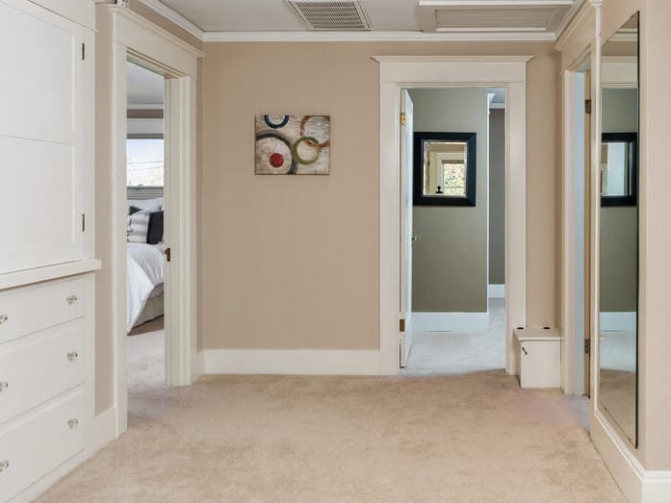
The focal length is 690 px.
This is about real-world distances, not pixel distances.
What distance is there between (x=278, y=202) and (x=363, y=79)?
3.39 feet

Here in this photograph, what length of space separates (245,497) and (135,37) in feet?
7.89

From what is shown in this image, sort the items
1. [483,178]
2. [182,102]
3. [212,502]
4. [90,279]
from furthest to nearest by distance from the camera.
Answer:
1. [483,178]
2. [182,102]
3. [90,279]
4. [212,502]

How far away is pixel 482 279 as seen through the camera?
21.9 ft

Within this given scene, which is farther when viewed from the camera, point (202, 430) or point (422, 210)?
point (422, 210)

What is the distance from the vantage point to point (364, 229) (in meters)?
4.77

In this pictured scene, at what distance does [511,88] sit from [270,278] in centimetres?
212

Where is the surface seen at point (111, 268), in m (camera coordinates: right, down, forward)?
(-1.11, 0.07, 3.73)

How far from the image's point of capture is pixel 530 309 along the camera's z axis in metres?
4.62

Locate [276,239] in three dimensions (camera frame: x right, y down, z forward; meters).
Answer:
(-0.38, -0.09, 4.88)

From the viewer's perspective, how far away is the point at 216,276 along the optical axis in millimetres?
4983

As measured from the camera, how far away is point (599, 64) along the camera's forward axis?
3111mm

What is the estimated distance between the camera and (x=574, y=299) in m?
4.11

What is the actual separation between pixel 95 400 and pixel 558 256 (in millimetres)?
2820

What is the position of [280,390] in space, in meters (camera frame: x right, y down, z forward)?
(-0.32, 0.86, 4.52)

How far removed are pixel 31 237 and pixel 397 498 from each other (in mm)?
1815

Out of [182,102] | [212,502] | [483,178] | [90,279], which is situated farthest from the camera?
[483,178]

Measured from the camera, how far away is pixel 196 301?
15.8ft

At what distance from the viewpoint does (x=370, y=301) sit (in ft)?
15.8

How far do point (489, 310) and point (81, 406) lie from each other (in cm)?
485

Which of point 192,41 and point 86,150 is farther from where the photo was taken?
point 192,41

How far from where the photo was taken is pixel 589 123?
369cm

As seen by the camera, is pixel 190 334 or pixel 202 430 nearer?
pixel 202 430
